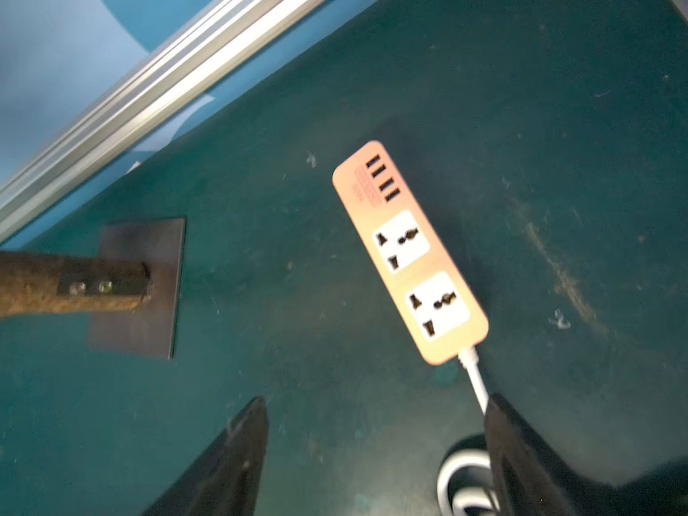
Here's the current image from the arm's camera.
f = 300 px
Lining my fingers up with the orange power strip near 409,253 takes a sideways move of 2 cm right.
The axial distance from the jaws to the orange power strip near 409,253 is 13 cm.
